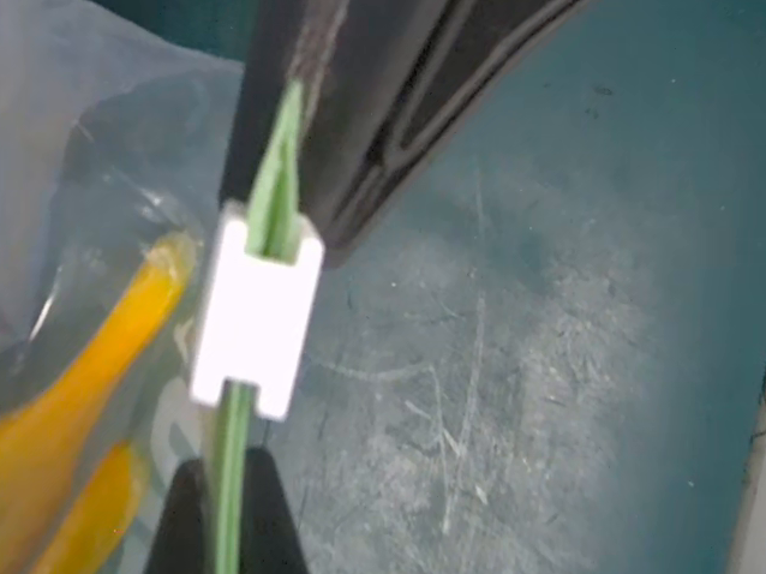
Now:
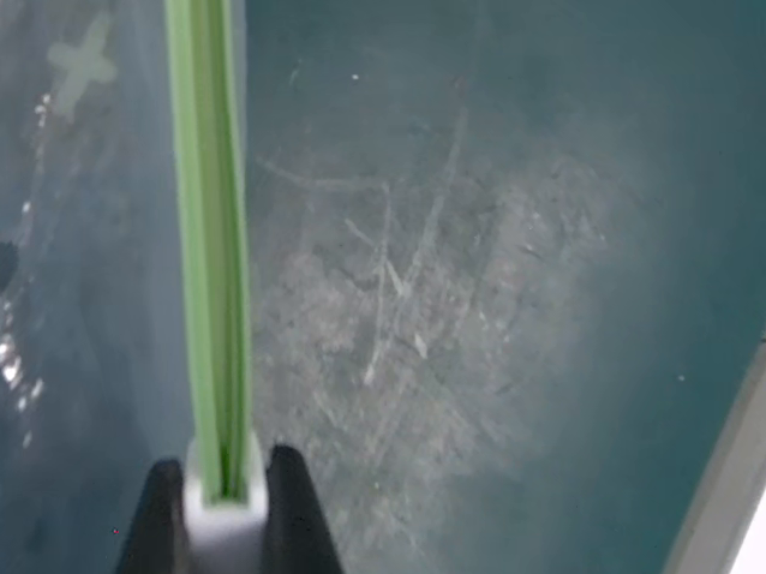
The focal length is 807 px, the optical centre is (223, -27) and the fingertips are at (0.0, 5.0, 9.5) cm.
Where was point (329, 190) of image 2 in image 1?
[389, 380]
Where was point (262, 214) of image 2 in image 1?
[342, 407]
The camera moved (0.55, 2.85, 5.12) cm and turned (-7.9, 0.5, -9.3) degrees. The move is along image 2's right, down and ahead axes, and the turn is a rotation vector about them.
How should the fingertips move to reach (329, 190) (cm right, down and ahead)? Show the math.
In image 1: (389, 380)
Lens distortion: small, but non-square pixels can throw off triangulation
Estimated depth ~ 13.5 cm
Right of the camera ~ 1.8 cm
Down from the camera ~ 3.4 cm
From the fingertips = (right, down, depth) - fingertips = (1.8, 3.4, 13.5) - (0.0, 5.0, 9.5) = (1.8, -1.6, 4.0) cm
Would the fingertips close on that exact spot? no
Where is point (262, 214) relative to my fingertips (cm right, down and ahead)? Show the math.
In image 1: (342, 407)
Lens distortion: small, but non-square pixels can throw off triangulation
Estimated depth ~ 13.1 cm
Right of the camera ~ 0.6 cm
Down from the camera ~ 3.6 cm
From the fingertips = (right, down, depth) - fingertips = (0.6, 3.6, 13.1) - (0.0, 5.0, 9.5) = (0.6, -1.4, 3.6) cm
Would the fingertips close on that exact spot? no
